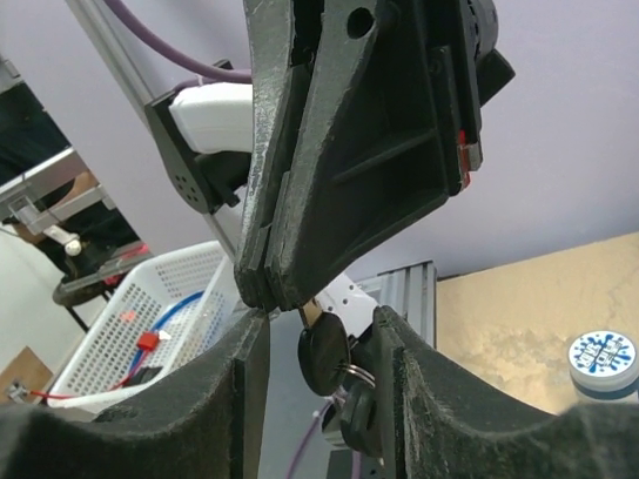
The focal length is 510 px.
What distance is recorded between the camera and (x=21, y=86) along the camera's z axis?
1.089m

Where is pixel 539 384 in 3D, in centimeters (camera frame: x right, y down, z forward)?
(25.0, 16.5, 56.8)

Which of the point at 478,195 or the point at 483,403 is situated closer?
the point at 483,403

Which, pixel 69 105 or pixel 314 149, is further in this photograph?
pixel 69 105

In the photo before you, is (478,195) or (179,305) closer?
(478,195)

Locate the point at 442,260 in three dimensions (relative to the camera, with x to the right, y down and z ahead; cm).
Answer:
(20.3, 3.4, 83.9)

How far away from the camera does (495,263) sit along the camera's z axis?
2.681 feet

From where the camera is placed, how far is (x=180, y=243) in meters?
1.102

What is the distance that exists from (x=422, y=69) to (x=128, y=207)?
102.7 cm

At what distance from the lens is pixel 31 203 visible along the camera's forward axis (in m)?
1.145

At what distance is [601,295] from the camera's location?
0.633 m

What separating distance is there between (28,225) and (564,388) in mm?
1115

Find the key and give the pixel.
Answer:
[324,355]

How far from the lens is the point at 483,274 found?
77.3 cm

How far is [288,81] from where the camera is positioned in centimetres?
15.4

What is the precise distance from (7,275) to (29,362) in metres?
0.484

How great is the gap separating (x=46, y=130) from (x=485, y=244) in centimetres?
101.0

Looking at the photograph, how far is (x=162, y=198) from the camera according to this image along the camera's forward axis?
3.435 ft
